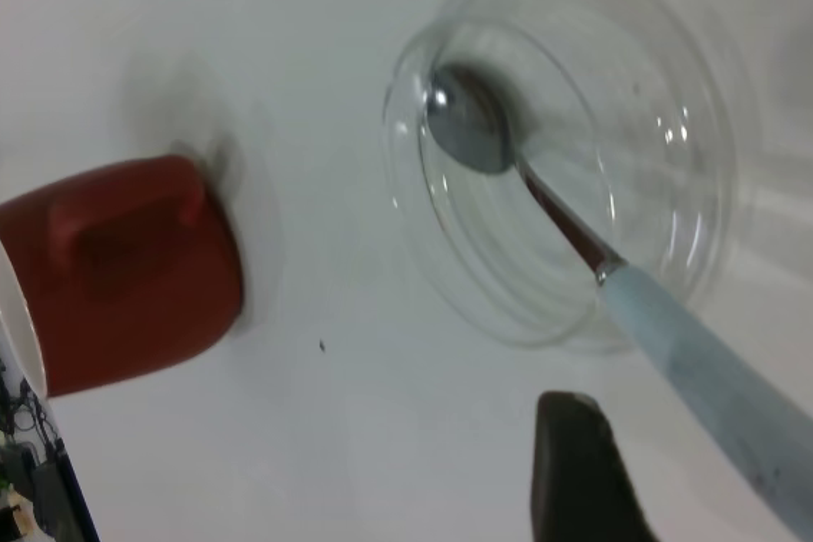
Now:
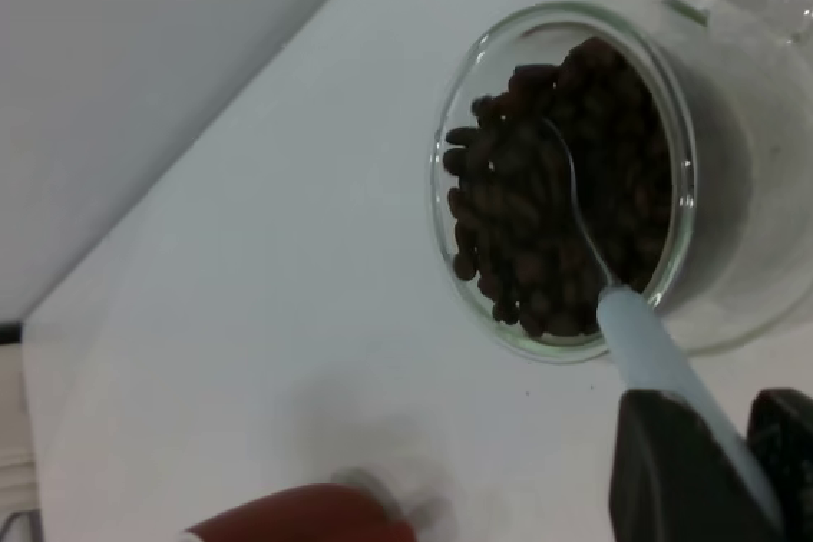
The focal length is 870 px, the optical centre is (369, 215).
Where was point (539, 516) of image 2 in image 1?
[289, 106]
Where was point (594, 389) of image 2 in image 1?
out of view
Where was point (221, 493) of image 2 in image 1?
hidden
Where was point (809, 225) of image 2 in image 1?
out of view
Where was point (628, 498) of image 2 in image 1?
on the gripper
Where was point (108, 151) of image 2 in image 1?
out of view
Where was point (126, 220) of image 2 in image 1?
out of view
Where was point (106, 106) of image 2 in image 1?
out of view
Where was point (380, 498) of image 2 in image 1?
[196, 162]
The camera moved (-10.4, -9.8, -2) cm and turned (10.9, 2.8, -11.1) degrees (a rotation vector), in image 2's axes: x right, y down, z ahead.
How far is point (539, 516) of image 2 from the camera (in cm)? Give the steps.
Same point in image 1: (289, 106)
Lens distortion: small
Without the rotation = (289, 106) rotated by (-10.9, -2.8, 11.1) degrees = (253, 254)
Disparity in x = 253 - 539 = -286 px
Pixels from centre = 253 - 369 = -116 px
Depth = (focal length * move right - pixels from centre * move ahead) / disparity = (870 * (-10.4) - (-116) * (-2)) / (-286) = (-9048 - 232) / (-286) = -9280 / (-286) = 32.4 cm
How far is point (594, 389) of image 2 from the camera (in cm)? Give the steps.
Same point in image 1: out of view, so can't triangulate
Depth ~ 30.3 cm
